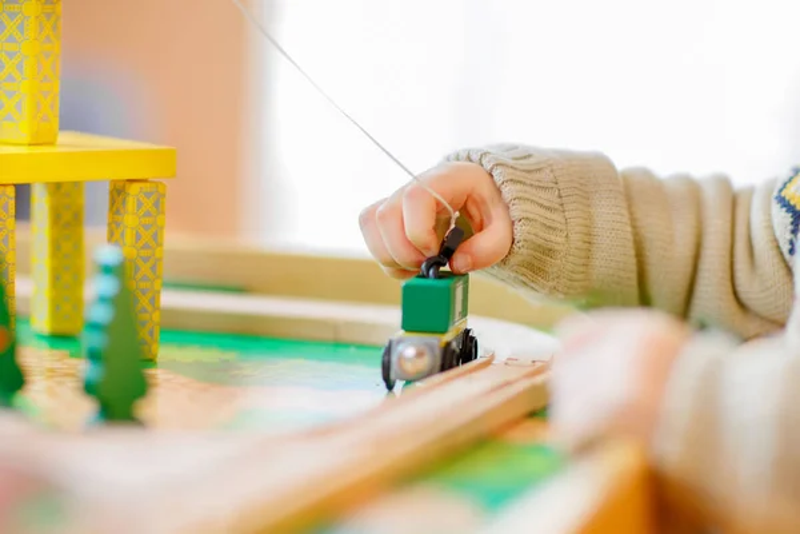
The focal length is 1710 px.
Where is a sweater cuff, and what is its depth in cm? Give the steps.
Position in the image: (563, 223)
Endpoints: (504, 144), (622, 305)
Span in pixels = sqrt((622 - 504)**2 + (305 - 144)**2) = 200 px
Real span ~ 9.2 cm
Depth = focal length * real span / span in pixels = 1710 * 9.2 / 200 = 78.7 cm
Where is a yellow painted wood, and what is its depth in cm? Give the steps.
Position in the image: (142, 250)
Endpoints: (134, 182), (154, 359)
Span in pixels = sqrt((154 - 134)**2 + (359 - 182)**2) = 178 px
Real span ~ 7.5 cm
Depth = focal length * real span / span in pixels = 1710 * 7.5 / 178 = 72.1 cm
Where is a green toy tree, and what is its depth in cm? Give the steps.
Position in the image: (114, 342)
Endpoints: (108, 246), (116, 421)
Span in pixels = sqrt((116 - 108)**2 + (421 - 246)**2) = 175 px
Real span ~ 5.6 cm
Depth = focal length * real span / span in pixels = 1710 * 5.6 / 175 = 54.7 cm
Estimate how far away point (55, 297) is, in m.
0.773
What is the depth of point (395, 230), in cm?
73.7
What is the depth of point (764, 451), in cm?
51.9
